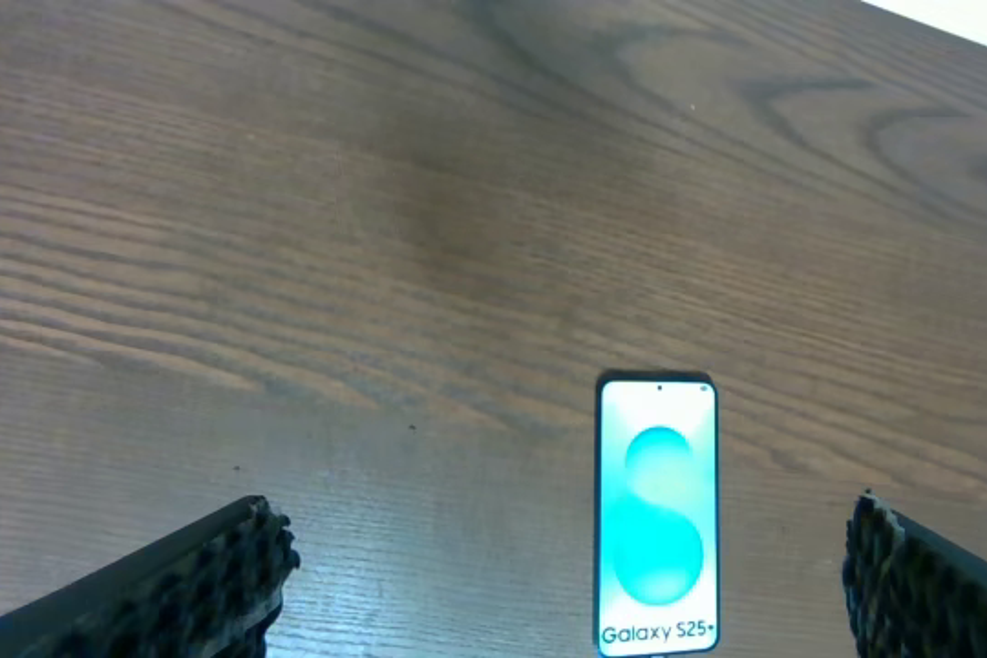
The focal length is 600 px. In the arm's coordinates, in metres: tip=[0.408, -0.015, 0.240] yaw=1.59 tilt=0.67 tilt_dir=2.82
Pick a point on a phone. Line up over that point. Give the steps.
Phone: pixel (655, 545)
Where the gripper would land: (456, 459)
Error right in the picture ≈ 0.115 m
Error up in the picture ≈ -0.048 m
Picture right, in the arm's axes = (cos(yaw), sin(yaw)) = (cos(1.59), sin(1.59)) = (-0.019, 1.000)
Picture up, in the arm's axes = (-sin(yaw), cos(yaw)) = (-1.000, -0.019)
Move = error right × picture right + error up × picture up = 0.115 × (-0.019, 1.000) + (-0.048) × (-1.000, -0.019) = (0.046, 0.116) m
Goal = tip + move = (0.408, -0.015) + (0.046, 0.116) = (0.454, 0.101) m
Distance to move = √(0.046² + 0.116²) = 0.125 m
Already lined up (within 0.02 m)? 0.125 ≥ 0.02, so no
